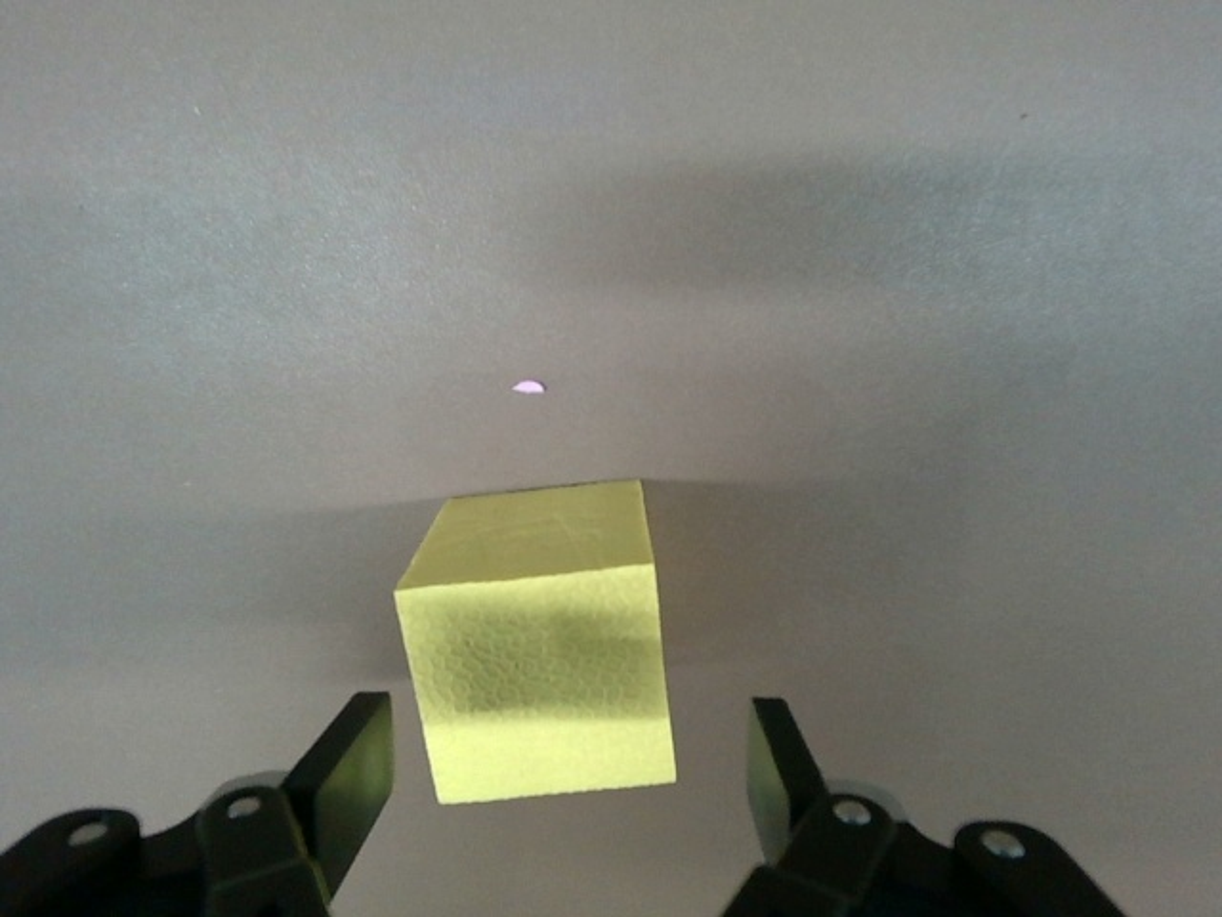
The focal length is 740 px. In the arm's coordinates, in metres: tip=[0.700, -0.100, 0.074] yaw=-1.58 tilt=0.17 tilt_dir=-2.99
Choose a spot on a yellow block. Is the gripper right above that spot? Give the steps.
Yellow block: pixel (541, 640)
Spot straight below the gripper: (572, 710)
Gap right in the image: about -0.006 m
Gap up in the image: about 0.019 m
Image right, in the arm's axes = (cos(yaw), sin(yaw)) = (cos(-1.58), sin(-1.58)) = (-0.009, -1.000)
Image up, in the arm's axes = (-sin(yaw), cos(yaw)) = (1.000, -0.009)
Move = gap right * image right + gap up * image up = -0.006 * (-0.009, -1.000) + 0.019 * (1.000, -0.009) = (0.019, 0.006) m
New position = tip + move = (0.700, -0.100) + (0.019, 0.006) = (0.719, -0.094) m
Length of the move = sqrt(0.019^2 + 0.006^2) = 0.01992 m
Lined up (within 0.02 m)? 0.01992 < 0.02, so yes
